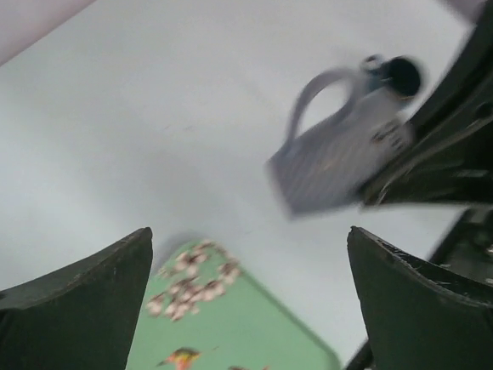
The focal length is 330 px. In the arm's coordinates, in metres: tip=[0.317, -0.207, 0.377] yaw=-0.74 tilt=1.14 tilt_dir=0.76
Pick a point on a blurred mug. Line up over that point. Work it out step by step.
Blurred mug: pixel (337, 159)
Going straight down, the gripper lands at: (220, 267)
Gap right in the image ≈ 0.058 m
Gap up in the image ≈ 0.052 m
Image right, in the arm's axes = (cos(yaw), sin(yaw)) = (cos(-0.74), sin(-0.74)) = (0.738, -0.674)
Image up, in the arm's axes = (-sin(yaw), cos(yaw)) = (0.674, 0.738)
Move = gap right × image right + gap up × image up = 0.058 × (0.738, -0.674) + 0.052 × (0.674, 0.738) = (0.078, -0.001) m
Target = tip + move = (0.317, -0.207) + (0.078, -0.001) = (0.395, -0.208) m
Length of the move = √(0.078² + (-0.001)²) = 0.078 m
Lined up already (within 0.02 m)? 0.078 ≥ 0.02, so no
